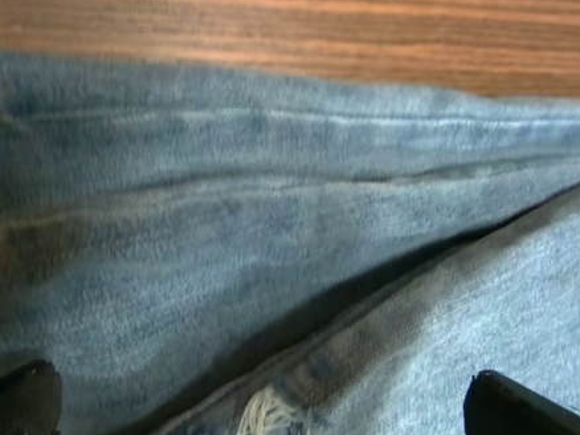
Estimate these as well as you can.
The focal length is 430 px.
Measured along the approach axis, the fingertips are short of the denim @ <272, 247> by 0.042 metres.
